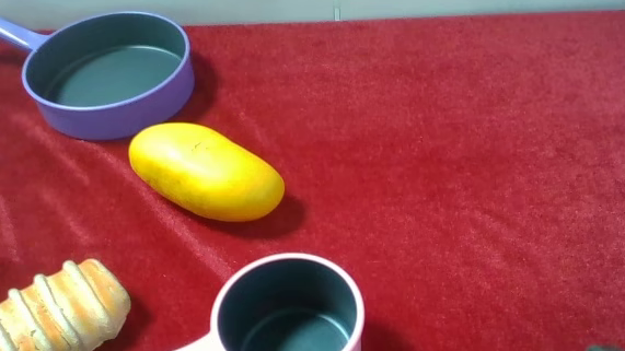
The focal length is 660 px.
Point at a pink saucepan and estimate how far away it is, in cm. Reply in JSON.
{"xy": [288, 334], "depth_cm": 43.1}
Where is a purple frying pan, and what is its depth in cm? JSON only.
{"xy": [107, 73], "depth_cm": 62.0}
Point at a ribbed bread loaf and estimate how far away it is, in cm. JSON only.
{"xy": [36, 334], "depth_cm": 40.4}
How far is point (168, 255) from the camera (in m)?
0.482
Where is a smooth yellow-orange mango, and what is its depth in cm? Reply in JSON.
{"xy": [207, 173], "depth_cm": 46.2}
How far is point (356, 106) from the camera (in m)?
0.577
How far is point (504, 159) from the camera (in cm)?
52.5
